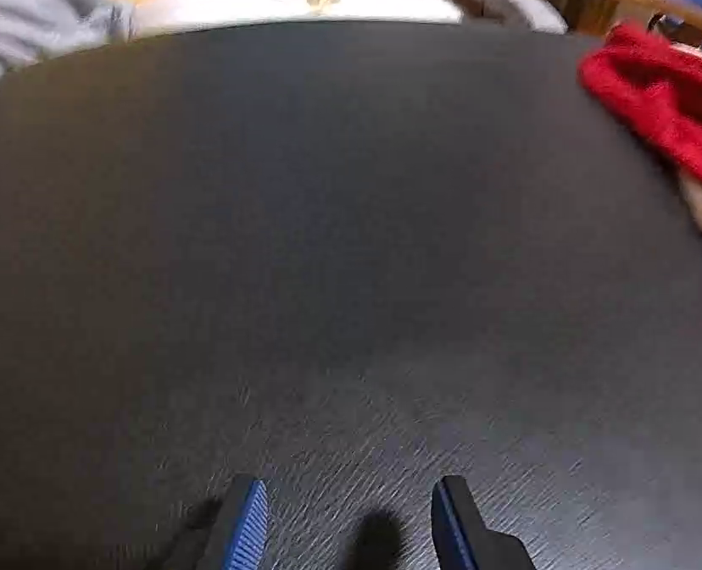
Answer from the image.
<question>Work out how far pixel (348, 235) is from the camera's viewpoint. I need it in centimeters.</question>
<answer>Approximately 21.3 cm</answer>
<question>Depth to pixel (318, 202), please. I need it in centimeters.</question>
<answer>Approximately 22.5 cm</answer>
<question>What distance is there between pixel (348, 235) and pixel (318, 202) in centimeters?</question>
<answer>Approximately 2.4 cm</answer>
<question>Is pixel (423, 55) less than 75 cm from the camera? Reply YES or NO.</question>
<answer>YES</answer>
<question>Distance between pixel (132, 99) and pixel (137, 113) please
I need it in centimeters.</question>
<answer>Approximately 1.8 cm</answer>
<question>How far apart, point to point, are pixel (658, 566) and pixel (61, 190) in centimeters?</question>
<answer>Approximately 28.5 cm</answer>
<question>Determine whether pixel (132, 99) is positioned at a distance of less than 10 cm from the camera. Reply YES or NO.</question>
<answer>NO</answer>
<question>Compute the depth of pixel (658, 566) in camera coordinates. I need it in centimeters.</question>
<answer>Approximately 13.1 cm</answer>
